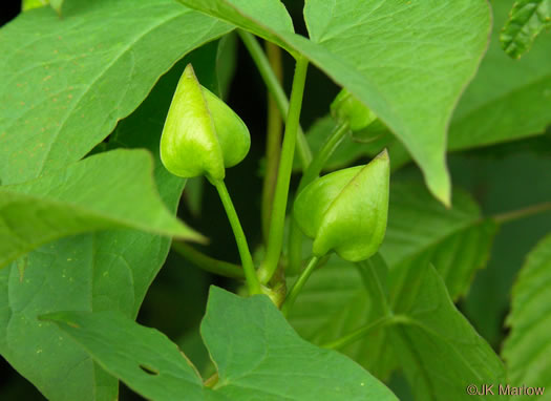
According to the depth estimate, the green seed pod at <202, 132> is 19 centimeters from the camera.
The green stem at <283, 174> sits 20 centimeters from the camera.
